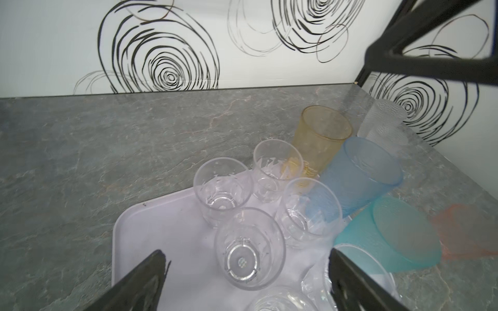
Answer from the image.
To pick up the tall blue tumbler at (362, 173), how wide is it across? Give it in cm. Roughly is fine.
Answer:
10 cm
Is the tray at (165, 224) or the tall teal dimpled tumbler at (391, 230) the nearer one?
Answer:
The tall teal dimpled tumbler
